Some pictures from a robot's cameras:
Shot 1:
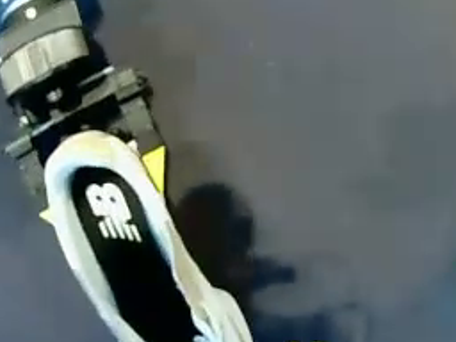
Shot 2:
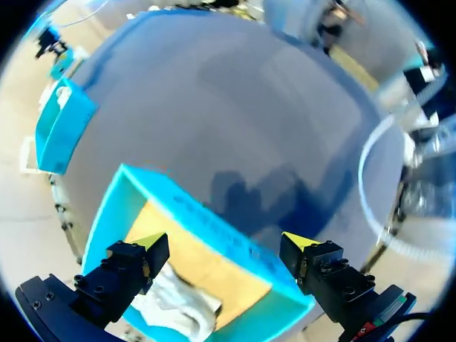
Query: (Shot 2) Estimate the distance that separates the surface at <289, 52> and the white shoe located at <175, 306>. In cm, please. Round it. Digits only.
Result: 71
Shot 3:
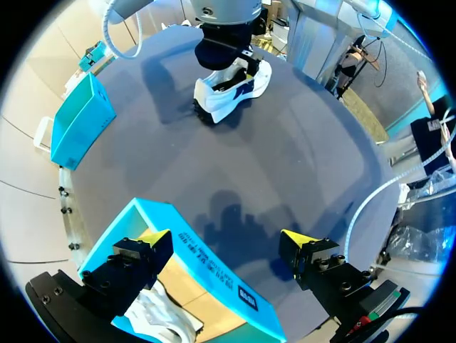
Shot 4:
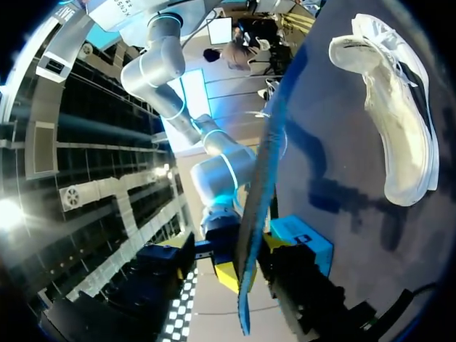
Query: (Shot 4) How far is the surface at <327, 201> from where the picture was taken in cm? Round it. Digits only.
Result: 40
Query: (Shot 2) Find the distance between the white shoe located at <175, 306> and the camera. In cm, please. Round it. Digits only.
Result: 20
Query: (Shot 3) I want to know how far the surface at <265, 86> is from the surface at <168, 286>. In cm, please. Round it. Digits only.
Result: 61
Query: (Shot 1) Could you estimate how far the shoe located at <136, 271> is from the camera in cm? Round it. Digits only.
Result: 31
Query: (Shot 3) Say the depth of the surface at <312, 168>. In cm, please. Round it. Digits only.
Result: 34
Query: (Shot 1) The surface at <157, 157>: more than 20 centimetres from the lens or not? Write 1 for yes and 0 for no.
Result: 1
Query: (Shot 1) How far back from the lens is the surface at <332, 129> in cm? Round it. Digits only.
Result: 36
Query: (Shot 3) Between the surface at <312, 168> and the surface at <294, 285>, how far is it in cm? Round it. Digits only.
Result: 30
